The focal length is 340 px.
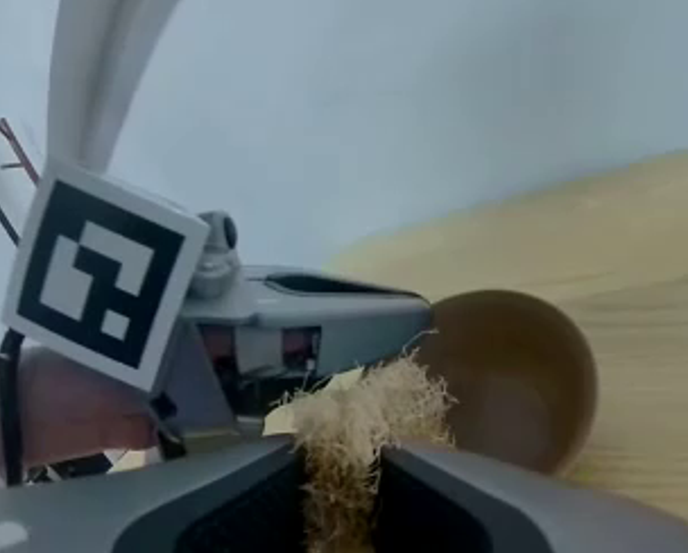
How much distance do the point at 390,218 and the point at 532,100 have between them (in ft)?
0.935

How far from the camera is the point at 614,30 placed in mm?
257

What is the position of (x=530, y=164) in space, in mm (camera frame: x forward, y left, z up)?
(395, -240, 143)

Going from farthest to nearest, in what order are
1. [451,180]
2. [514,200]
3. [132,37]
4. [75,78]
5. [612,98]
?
[75,78] > [132,37] > [451,180] > [514,200] > [612,98]

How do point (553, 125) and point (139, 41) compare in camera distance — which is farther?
point (139, 41)

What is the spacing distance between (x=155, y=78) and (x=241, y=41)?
0.981ft

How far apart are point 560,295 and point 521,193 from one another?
9.36 inches

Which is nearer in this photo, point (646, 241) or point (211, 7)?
point (646, 241)

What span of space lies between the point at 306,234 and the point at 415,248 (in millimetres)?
305

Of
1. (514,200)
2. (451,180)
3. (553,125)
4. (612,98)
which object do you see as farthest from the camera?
(451,180)

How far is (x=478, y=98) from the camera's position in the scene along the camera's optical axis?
0.383m

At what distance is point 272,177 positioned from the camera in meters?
0.654

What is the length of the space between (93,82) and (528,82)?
41.90 inches

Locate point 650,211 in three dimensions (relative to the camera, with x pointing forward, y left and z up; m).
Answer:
(0.238, -0.268, 0.055)

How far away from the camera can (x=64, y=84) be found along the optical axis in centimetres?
66.6

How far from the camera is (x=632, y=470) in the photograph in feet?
0.380

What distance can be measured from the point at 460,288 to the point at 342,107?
337 mm

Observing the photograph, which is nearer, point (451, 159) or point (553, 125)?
point (553, 125)

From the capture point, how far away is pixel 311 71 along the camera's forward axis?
0.473 metres

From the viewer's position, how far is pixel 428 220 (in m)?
0.523

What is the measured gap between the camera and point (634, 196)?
0.880ft

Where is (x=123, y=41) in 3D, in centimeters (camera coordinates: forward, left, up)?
(62.1, 51.8, 54.7)

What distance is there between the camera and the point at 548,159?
1.245ft
